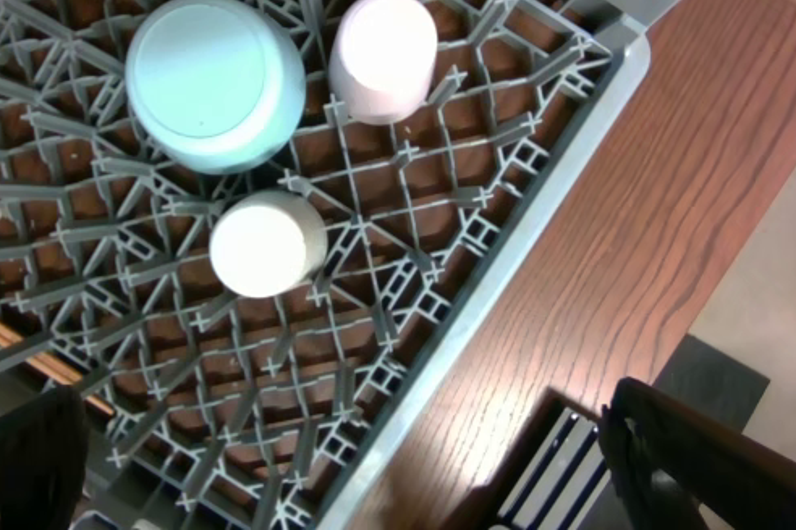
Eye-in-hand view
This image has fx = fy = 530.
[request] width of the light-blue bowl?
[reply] 113 mm
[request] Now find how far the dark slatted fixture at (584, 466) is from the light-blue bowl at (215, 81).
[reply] 399 mm
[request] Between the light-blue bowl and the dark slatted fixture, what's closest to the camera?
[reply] The light-blue bowl
